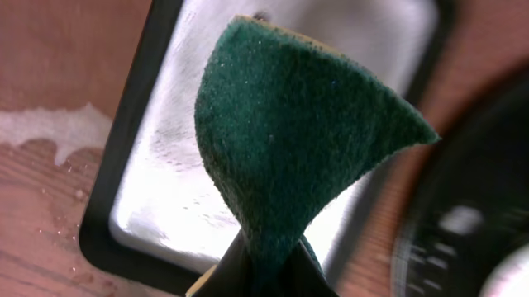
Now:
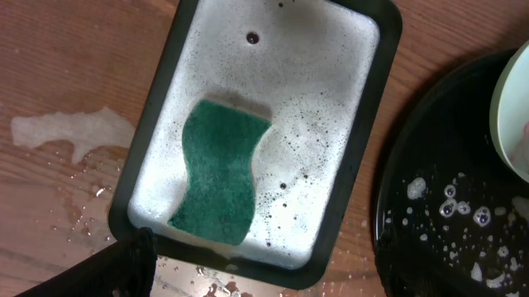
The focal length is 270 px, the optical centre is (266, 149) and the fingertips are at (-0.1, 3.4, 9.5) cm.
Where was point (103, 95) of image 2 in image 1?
[87, 90]
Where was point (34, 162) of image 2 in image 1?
[17, 162]
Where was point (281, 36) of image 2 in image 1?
[299, 17]
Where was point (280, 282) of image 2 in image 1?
out of view
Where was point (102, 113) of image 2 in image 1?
[85, 111]
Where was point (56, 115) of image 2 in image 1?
[38, 112]
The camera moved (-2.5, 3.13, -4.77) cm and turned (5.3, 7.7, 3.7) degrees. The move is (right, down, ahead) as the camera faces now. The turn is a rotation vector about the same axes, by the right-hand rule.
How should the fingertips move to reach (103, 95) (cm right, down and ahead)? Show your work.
In image 1: (87, 90)
Lens distortion: small
Without the rotation = (87, 90) rotated by (-5.3, -7.7, -3.7) degrees = (29, 125)
Disparity in x = 29 - 103 = -74 px
Pixels from centre = 29 - 266 = -237 px
Depth = (focal length × move right - pixels from centre × move ahead) / disparity = (270 × (-2.5) - (-237) × (-4.77)) / (-74) = (-675 - 1130.49) / (-74) = -1805.49 / (-74) = 24.4 cm
Right of the camera = (x - centre x) × depth / focal length = (103 - 266) × 24.4 / 270 = -14.7 cm
Down from the camera = (y - centre y) × depth / focal length = (95 - 149) × 24.4 / 270 = -4.9 cm
From the fingertips = (right, down, depth) - fingertips = (-14.7, -4.9, 24.4) - (-0.1, 3.4, 9.5) = (-14.6, -8.3, 14.9) cm
Between the fingers? no
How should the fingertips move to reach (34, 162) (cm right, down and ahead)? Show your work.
In image 1: (17, 162)
Lens distortion: small
Without the rotation = (17, 162) rotated by (-5.3, -7.7, -3.7) degrees = (-62, 211)
Disparity in x = -62 - 34 = -96 px
Pixels from centre = -62 - 266 = -328 px
Depth = (focal length × move right - pixels from centre × move ahead) / disparity = (270 × (-2.5) - (-328) × (-4.77)) / (-96) = (-675 - 1564.56) / (-96) = -2239.56 / (-96) = 23.3 cm
Right of the camera ≈ -20.4 cm
Down from the camera ≈ 1.2 cm
From the fingertips = (right, down, depth) - fingertips = (-20.4, 1.2, 23.3) - (-0.1, 3.4, 9.5) = (-20.3, -2.2, 13.8) cm
Between the fingers? no
